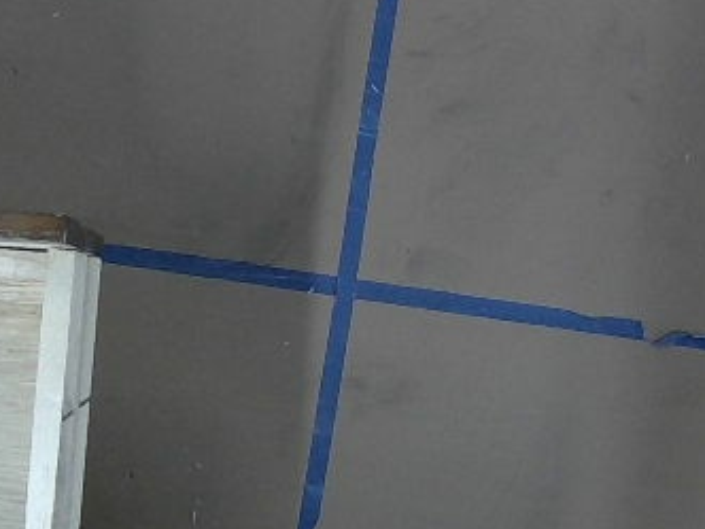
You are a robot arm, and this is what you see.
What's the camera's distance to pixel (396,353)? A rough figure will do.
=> I'd estimate 19 inches.
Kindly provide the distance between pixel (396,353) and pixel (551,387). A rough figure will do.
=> Approximately 3 inches.
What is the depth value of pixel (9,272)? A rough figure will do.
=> Somewhere near 14 inches.
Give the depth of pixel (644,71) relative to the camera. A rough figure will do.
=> I'd say 20 inches.
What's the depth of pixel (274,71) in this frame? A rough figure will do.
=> Around 19 inches.
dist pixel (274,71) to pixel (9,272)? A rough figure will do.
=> It's about 7 inches.
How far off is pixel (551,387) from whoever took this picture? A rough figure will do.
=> Depth: 20 inches.
